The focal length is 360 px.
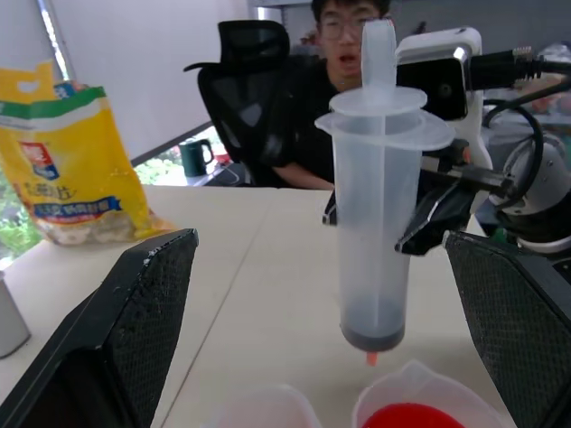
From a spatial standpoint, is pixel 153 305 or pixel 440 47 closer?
pixel 153 305

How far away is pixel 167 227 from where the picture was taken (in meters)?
0.638

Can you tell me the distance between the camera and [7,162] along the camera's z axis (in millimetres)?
529

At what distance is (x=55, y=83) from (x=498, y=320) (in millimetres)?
568

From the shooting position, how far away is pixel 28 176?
1.724ft

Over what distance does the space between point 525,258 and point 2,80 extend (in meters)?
0.631

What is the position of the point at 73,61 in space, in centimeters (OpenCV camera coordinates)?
(-55.9, -40.3, 93.2)

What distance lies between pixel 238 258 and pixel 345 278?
35.9cm

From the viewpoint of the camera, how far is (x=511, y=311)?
7.3 centimetres

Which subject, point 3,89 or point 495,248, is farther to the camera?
point 3,89

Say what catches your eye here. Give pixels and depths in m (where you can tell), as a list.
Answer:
- syringe (373, 223): 0.172 m
- person (340, 88)

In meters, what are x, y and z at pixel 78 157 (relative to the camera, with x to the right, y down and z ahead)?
(-0.300, -0.082, 0.513)

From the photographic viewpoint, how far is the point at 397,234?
0.173 meters

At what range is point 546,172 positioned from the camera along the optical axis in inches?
10.78

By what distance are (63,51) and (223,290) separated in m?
0.833

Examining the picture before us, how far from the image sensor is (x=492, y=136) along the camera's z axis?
0.262 meters

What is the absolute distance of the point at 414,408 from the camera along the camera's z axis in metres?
0.254

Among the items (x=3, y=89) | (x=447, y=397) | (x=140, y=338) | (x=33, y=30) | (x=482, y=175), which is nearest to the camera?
(x=140, y=338)
